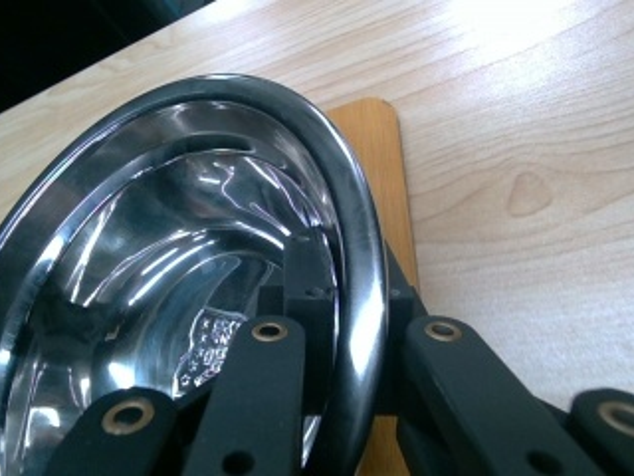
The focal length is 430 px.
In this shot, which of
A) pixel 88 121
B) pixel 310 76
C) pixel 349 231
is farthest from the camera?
pixel 88 121

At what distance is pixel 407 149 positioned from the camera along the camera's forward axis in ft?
0.511

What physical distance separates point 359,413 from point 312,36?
0.626ft

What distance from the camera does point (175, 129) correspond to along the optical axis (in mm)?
126

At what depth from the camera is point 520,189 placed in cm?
13.1

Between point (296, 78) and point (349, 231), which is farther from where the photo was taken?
point (296, 78)

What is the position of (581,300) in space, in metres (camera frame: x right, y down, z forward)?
(0.067, 0.016, 0.112)

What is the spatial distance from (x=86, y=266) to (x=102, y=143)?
0.144ft

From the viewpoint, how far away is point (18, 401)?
4.90 inches

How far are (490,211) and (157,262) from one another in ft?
0.360

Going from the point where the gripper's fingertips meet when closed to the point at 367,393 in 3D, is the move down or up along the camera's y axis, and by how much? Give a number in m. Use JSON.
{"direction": "down", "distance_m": 0.018}

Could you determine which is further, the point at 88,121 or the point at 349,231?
the point at 88,121

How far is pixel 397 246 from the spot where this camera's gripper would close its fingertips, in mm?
33

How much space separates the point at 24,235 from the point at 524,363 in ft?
0.511

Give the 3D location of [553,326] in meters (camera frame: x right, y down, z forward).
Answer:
(0.060, 0.022, 0.112)

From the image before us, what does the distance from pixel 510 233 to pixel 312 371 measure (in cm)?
8.2

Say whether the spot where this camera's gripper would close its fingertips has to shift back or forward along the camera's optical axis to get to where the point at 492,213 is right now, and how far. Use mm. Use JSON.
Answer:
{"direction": "forward", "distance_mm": 19}

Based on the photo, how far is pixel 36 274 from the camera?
5.52 inches

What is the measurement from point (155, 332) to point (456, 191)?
10.7 cm

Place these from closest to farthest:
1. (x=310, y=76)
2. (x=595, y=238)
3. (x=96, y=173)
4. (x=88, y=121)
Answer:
(x=595, y=238), (x=96, y=173), (x=310, y=76), (x=88, y=121)

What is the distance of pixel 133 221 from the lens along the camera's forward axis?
0.481 ft

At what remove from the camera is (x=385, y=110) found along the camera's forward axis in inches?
6.41

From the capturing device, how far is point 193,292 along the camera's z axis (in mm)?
138

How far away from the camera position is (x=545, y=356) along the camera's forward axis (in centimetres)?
10.9

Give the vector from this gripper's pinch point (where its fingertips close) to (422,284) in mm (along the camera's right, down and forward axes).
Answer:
(28, 8, 18)

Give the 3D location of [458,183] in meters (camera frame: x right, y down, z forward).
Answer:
(0.045, -0.018, 0.141)

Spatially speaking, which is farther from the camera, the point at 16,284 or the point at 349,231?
the point at 16,284
